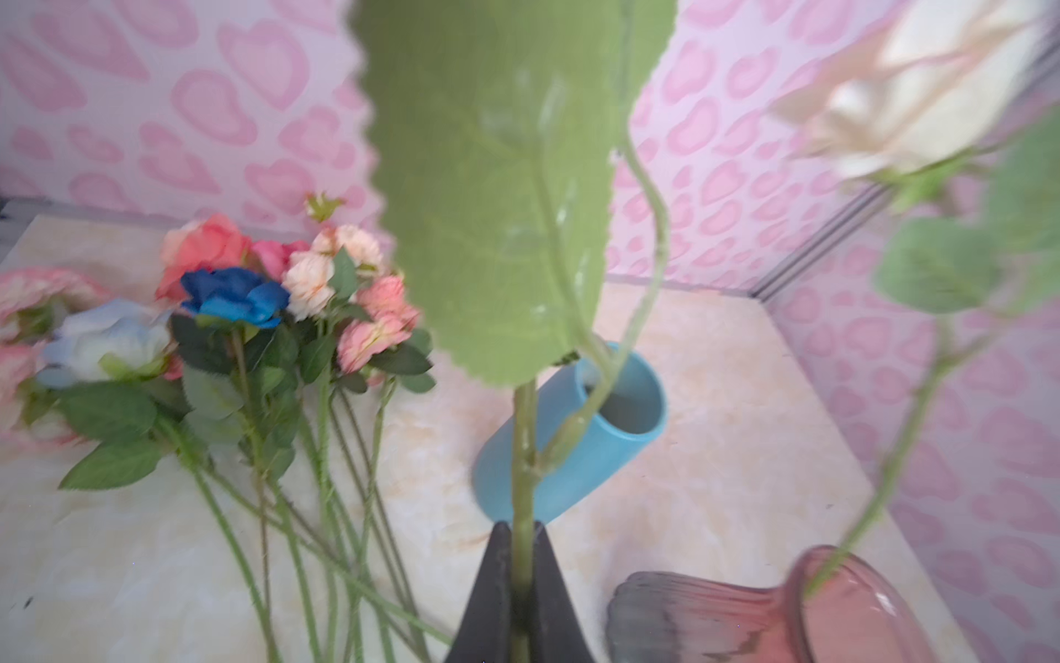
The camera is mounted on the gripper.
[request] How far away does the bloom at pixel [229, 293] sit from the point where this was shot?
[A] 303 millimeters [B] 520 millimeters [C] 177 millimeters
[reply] A
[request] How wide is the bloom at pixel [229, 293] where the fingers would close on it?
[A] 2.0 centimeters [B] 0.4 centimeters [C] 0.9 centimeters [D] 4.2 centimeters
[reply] D
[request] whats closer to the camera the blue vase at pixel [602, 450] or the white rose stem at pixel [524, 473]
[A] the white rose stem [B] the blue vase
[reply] A
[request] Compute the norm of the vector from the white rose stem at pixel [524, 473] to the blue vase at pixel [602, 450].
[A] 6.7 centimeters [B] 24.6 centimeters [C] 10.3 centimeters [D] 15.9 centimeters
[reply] D
